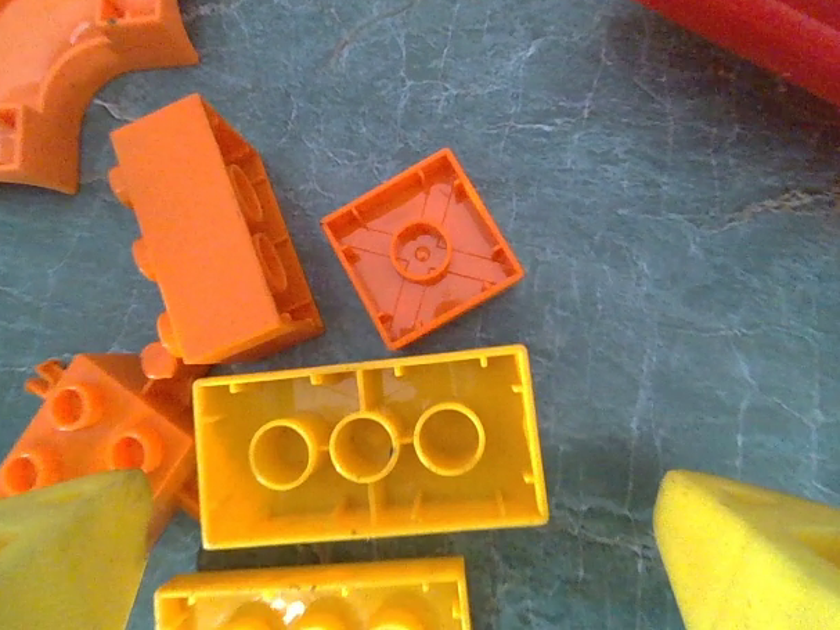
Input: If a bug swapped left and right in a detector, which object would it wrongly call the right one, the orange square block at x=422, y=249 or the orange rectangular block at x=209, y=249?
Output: the orange rectangular block
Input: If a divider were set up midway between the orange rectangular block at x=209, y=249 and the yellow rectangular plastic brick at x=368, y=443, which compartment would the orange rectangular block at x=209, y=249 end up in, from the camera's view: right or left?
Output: left
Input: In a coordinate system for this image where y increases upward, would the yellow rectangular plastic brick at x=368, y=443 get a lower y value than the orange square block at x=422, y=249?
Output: yes
